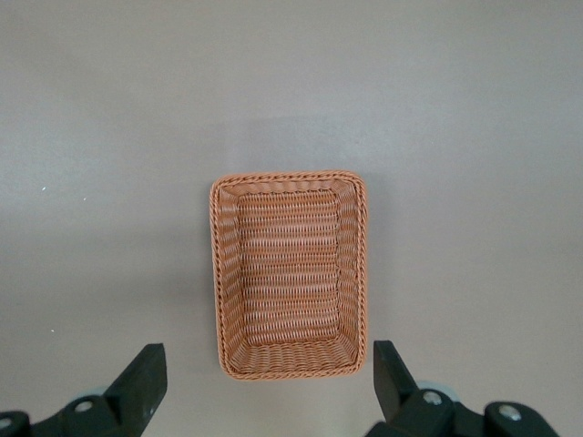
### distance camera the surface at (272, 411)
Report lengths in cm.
64.2 centimetres

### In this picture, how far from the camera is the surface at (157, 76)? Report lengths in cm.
57.3 centimetres

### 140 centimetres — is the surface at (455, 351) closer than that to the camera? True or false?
true

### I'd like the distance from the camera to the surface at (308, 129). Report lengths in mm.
589 millimetres

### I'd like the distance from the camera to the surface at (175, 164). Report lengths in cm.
59.2 centimetres

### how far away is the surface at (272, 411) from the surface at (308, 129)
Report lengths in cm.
50.8 centimetres

